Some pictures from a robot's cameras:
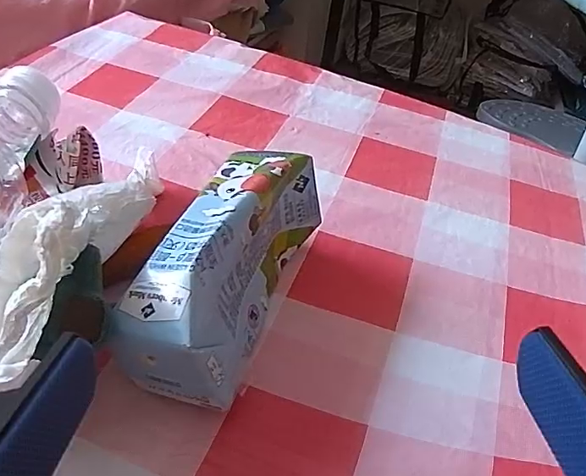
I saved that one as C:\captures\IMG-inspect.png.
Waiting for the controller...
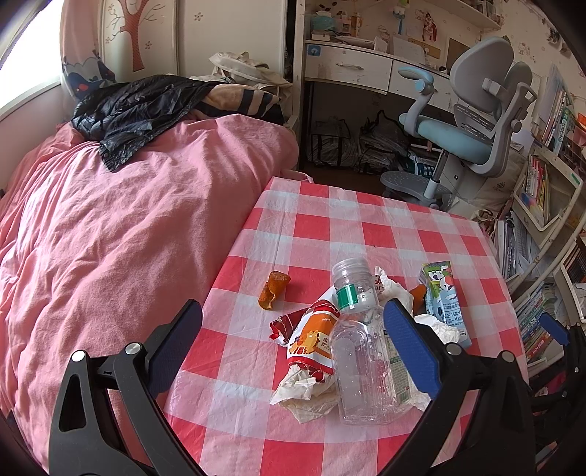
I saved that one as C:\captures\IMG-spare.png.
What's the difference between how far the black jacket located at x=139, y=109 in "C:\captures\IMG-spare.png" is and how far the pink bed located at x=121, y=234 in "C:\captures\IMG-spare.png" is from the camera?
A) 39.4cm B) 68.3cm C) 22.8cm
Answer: C) 22.8cm
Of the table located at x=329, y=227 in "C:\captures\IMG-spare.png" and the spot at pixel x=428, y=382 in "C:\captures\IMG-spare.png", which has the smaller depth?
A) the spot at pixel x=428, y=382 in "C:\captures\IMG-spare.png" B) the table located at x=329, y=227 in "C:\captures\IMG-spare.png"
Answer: A) the spot at pixel x=428, y=382 in "C:\captures\IMG-spare.png"
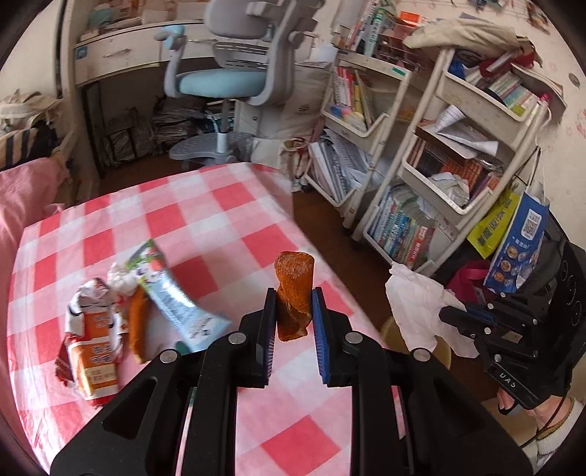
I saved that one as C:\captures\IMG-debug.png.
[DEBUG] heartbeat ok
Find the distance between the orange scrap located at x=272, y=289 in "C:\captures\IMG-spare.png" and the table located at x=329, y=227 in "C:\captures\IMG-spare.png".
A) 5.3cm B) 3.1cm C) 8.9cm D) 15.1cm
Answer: D) 15.1cm
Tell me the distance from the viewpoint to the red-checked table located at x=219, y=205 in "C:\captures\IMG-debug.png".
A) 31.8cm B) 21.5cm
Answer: A) 31.8cm
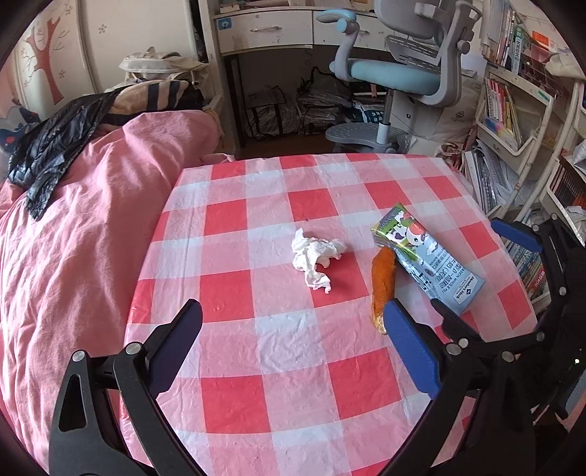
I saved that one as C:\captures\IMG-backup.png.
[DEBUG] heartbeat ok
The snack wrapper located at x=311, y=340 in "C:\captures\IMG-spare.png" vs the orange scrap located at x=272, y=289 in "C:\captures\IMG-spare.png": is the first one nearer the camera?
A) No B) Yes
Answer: B) Yes
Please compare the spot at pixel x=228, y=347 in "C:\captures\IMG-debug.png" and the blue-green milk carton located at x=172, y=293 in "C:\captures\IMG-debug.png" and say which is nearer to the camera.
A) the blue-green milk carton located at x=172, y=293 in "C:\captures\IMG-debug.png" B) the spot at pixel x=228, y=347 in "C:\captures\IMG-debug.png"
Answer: B) the spot at pixel x=228, y=347 in "C:\captures\IMG-debug.png"
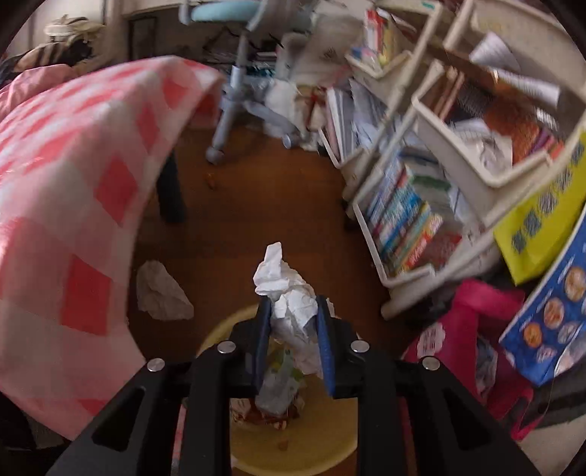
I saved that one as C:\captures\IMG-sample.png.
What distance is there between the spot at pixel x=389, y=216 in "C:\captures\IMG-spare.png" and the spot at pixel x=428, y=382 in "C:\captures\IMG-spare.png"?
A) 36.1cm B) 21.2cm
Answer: A) 36.1cm
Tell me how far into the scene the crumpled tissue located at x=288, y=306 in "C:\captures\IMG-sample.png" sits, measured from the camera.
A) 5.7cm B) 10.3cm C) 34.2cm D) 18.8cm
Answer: B) 10.3cm
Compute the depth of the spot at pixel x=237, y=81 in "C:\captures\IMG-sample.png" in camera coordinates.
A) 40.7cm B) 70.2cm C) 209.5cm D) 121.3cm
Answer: B) 70.2cm
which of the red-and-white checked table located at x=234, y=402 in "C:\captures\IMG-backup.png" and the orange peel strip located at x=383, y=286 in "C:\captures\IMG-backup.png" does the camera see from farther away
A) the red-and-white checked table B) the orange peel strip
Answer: B) the orange peel strip
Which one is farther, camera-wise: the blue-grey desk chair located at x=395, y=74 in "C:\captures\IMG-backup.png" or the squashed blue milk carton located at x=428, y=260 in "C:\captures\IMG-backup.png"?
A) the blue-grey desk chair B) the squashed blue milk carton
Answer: A) the blue-grey desk chair
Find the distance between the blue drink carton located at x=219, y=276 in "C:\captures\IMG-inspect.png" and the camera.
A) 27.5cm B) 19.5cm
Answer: B) 19.5cm
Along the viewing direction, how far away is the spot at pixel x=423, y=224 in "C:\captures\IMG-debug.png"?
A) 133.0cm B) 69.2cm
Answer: B) 69.2cm
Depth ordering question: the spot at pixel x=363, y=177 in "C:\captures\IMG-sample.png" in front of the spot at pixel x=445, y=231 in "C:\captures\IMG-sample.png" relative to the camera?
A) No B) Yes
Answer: A) No
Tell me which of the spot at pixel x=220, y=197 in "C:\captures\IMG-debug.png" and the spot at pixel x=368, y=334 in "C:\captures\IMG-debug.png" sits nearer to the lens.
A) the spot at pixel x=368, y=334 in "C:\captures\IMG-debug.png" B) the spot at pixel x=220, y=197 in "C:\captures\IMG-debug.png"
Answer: A) the spot at pixel x=368, y=334 in "C:\captures\IMG-debug.png"
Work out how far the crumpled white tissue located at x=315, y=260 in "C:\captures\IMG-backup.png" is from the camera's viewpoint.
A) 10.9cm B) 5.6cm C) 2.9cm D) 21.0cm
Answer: D) 21.0cm
